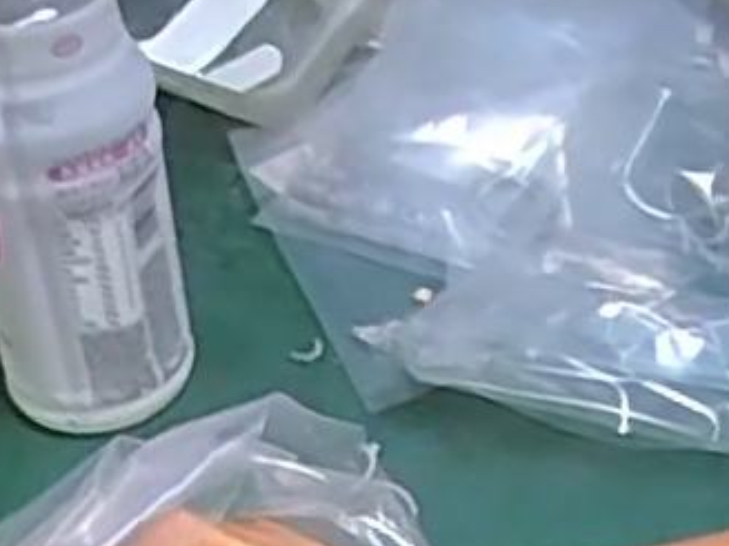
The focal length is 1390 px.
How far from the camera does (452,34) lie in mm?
648

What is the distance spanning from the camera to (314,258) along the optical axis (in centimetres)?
58.7

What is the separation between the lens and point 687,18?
0.663 meters

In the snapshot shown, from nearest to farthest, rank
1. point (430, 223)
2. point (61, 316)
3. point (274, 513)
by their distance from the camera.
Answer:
1. point (274, 513)
2. point (61, 316)
3. point (430, 223)

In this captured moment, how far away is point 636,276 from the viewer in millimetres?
561

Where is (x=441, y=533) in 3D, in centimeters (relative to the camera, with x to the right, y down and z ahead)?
(2.8, 9.3, 50.0)

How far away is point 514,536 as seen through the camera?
0.492 meters

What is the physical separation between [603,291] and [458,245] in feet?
0.203

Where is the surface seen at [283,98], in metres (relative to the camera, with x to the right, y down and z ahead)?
(-0.038, -0.083, 0.666)

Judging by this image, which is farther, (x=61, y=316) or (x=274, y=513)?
(x=61, y=316)

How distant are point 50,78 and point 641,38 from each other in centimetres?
31.8

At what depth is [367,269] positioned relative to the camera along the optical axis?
575 mm

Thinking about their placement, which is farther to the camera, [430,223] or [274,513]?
[430,223]

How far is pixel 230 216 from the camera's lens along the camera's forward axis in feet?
2.011

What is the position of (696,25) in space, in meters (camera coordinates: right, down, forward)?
(0.164, -0.122, 0.667)

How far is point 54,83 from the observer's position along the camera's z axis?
16.88 inches

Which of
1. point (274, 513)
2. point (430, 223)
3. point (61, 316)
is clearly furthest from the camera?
point (430, 223)

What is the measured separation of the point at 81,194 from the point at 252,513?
0.126 meters

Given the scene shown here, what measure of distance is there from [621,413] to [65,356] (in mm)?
195

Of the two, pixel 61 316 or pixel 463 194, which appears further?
pixel 463 194

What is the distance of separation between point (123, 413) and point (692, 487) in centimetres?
20.3

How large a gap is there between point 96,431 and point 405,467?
0.110 metres

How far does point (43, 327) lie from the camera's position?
1.595 ft
